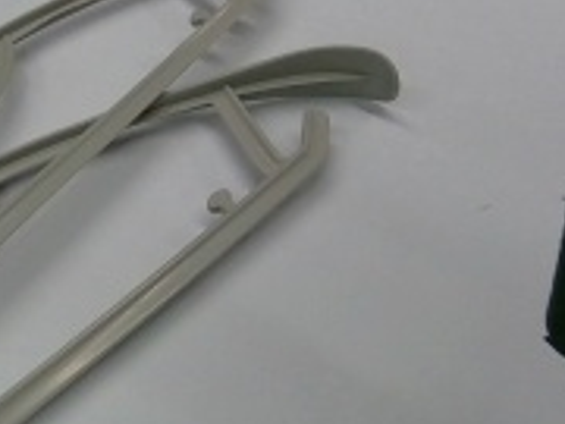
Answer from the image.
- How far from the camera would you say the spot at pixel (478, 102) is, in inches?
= 11.8
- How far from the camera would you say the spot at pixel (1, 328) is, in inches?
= 8.7
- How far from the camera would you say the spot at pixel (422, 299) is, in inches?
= 9.4
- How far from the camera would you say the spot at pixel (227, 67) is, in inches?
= 12.1
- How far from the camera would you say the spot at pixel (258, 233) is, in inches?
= 9.9
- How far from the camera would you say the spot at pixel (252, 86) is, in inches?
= 11.2
